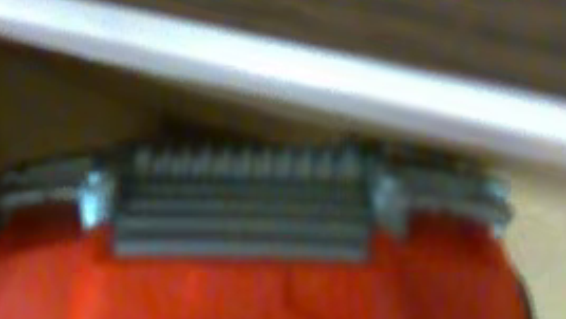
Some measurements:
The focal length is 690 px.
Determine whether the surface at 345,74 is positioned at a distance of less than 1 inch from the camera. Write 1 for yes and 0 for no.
0
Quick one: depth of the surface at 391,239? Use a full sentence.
From the viewpoint of this photo, the surface at 391,239 is 7.0 centimetres away.
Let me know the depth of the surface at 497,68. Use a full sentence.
The z-distance from the camera to the surface at 497,68 is 14.8 centimetres.
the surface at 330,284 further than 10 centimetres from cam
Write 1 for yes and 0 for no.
0
